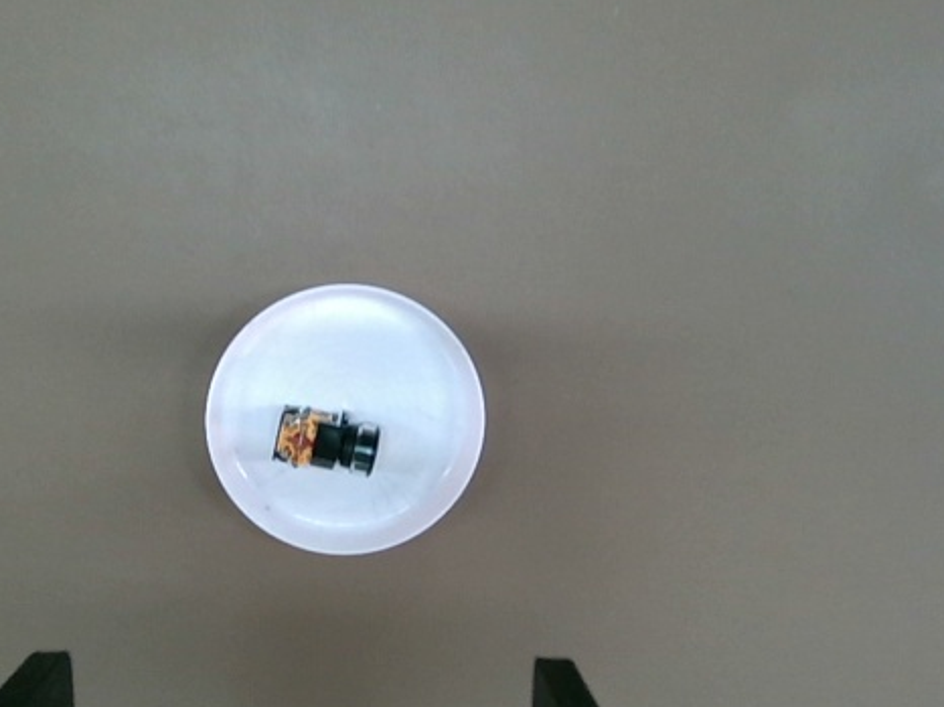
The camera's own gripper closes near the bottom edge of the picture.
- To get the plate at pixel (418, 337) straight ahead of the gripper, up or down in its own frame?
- It's up.
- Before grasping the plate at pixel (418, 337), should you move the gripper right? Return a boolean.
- True
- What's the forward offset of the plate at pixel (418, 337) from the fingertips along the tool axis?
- It's 36.2cm.
